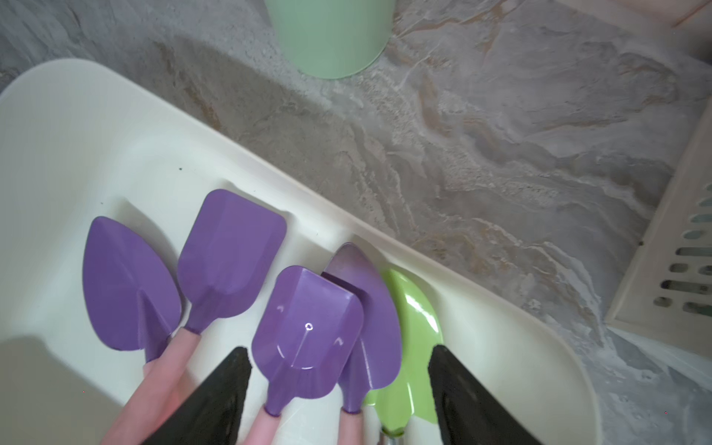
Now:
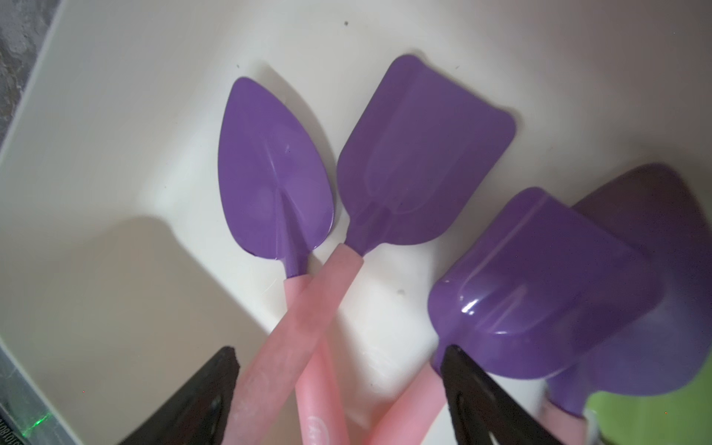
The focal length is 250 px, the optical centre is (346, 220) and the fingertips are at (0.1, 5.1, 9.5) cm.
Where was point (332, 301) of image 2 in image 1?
[167, 375]
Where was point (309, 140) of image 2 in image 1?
[156, 254]
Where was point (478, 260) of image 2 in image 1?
[275, 317]
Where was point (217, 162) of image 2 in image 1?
[82, 283]
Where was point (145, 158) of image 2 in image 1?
[15, 289]
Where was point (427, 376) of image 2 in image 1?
[260, 416]
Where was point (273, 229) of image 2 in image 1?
[135, 326]
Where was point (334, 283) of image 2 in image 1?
[170, 360]
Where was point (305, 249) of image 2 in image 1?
[165, 335]
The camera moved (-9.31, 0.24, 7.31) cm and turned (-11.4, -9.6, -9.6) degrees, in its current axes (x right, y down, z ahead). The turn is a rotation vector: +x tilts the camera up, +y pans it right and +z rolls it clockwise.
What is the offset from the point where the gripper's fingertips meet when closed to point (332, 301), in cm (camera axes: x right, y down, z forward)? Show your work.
Same point in image 1: (167, 375)
Lens distortion: small
With the camera's turn undone = (167, 375) rotated by (11.4, 9.6, 9.6) degrees = (220, 280)
Parallax in x = 220 - 332 = -112 px
Pixels from centre = 220 - 346 = -126 px
Depth = (focal length * move right - pixels from centre * move ahead) / parallax = (250 * (-9.31) - (-126) * 7.31) / (-112) = (-2327.5 - (-921.06)) / (-112) = -1406.44 / (-112) = 12.6 cm
Right of the camera: about -0.7 cm
Down from the camera: about 3.8 cm
Offset = (right, down, depth) - fingertips = (-0.7, 3.8, 12.6) - (0.1, 5.1, 9.5) = (-0.8, -1.3, 3.1) cm
Between the fingers? no
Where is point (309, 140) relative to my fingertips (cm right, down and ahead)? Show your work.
Same point in image 1: (156, 254)
Lens distortion: small
With the camera's turn undone = (156, 254) rotated by (11.4, 9.6, 9.6) degrees = (216, 177)
Parallax in x = 216 - 309 = -93 px
Pixels from centre = 216 - 346 = -130 px
Depth = (focal length * move right - pixels from centre * move ahead) / parallax = (250 * (-9.31) - (-130) * 7.31) / (-93) = (-2327.5 - (-950.3)) / (-93) = -1377.2 / (-93) = 14.8 cm
Right of the camera: about -2.2 cm
Down from the camera: about -4.4 cm
Offset = (right, down, depth) - fingertips = (-2.2, -4.4, 14.8) - (0.1, 5.1, 9.5) = (-2.3, -9.5, 5.3) cm
Between the fingers? no
